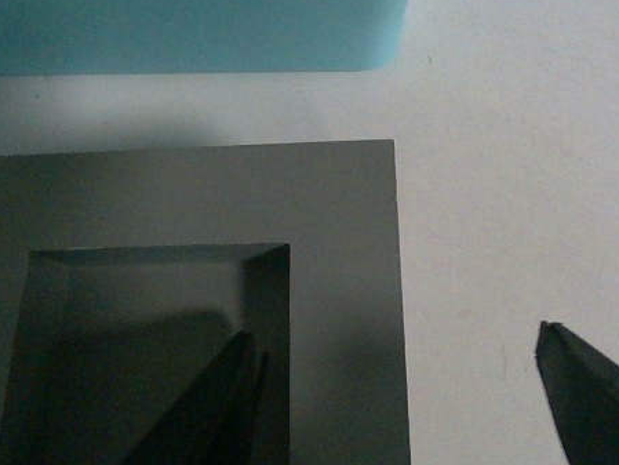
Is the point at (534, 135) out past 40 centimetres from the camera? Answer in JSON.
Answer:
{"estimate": false}
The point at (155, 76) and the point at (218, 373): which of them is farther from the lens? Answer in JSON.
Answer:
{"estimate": "point at (155, 76)"}
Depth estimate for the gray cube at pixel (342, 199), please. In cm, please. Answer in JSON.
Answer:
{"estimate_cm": 9.9}
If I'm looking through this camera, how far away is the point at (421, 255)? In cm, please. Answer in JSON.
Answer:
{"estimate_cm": 17.7}
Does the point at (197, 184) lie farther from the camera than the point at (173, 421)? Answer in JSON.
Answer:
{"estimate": true}
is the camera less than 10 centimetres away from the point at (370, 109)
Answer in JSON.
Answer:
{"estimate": false}
